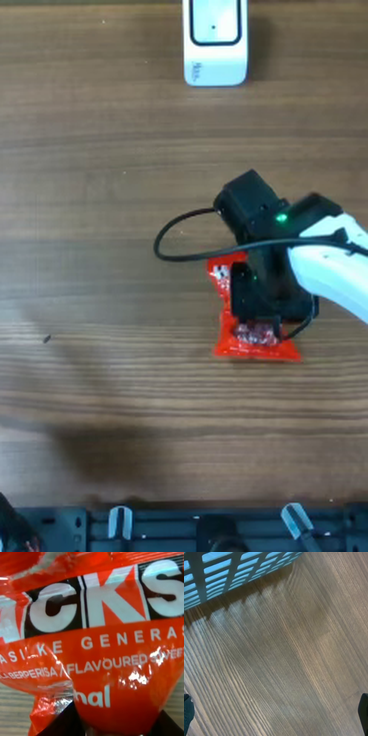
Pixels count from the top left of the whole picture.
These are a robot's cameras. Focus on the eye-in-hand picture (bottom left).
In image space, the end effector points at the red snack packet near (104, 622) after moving up.
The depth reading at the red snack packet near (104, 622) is 7 cm.
